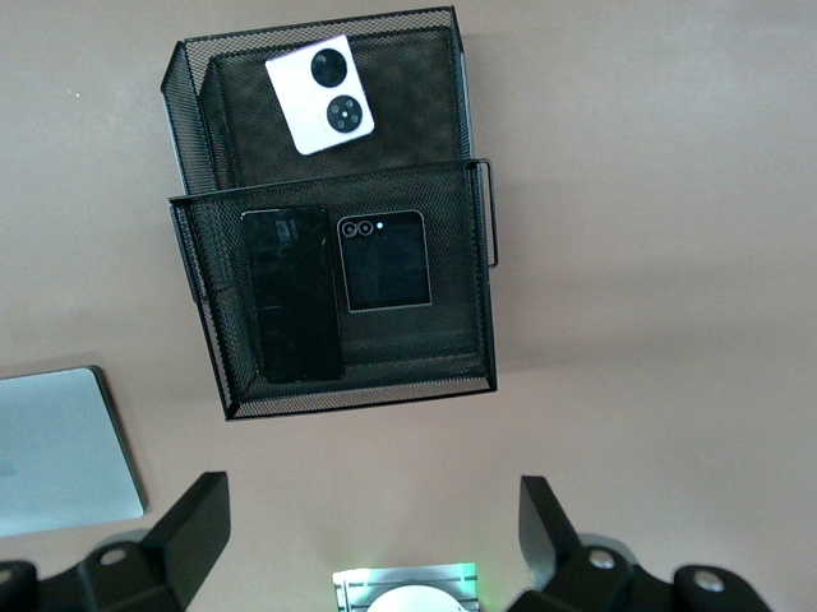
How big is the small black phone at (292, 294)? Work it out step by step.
Physical size ≈ 15.6 cm
Endpoints: (283, 207), (302, 380)
Size in pixels = sqrt((302 - 283)^2 + (380 - 207)^2) = 174 px
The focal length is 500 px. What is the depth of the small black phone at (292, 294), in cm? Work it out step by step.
Distance from the camera = focal length * physical size / size in pixels = 500 * 15.6 / 174 = 44.8 cm
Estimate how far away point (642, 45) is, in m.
0.499
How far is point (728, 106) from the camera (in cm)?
51.5
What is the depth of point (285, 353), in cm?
44.4
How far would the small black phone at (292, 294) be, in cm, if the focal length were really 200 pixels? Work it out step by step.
Distance from the camera = focal length * physical size / size in pixels = 200 * 15.6 / 174 = 17.9 cm
